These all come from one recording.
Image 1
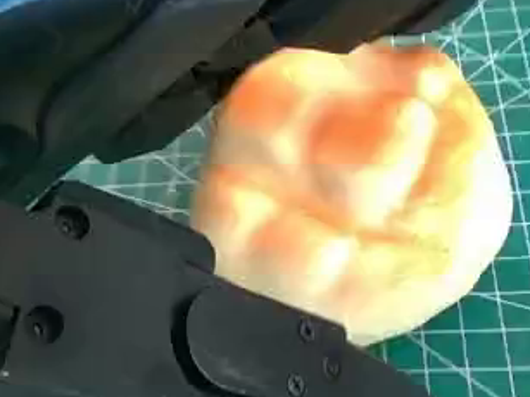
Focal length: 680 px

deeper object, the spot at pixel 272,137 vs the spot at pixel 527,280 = The spot at pixel 527,280
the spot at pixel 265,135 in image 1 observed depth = 13.2 cm
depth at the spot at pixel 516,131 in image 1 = 19.3 cm
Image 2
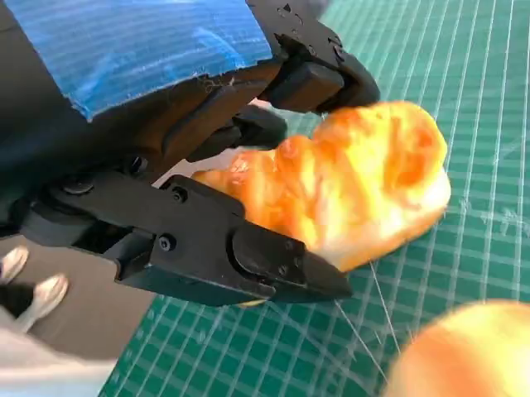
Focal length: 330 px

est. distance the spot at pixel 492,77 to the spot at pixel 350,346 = 14.2 cm
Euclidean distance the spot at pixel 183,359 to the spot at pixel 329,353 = 6.0 cm
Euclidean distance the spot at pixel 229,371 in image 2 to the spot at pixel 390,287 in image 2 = 6.8 cm
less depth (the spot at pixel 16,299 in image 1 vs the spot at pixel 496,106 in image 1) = The spot at pixel 16,299 in image 1
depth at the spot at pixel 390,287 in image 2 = 11.9 cm
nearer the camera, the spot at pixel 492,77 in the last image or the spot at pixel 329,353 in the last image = The spot at pixel 329,353 in the last image
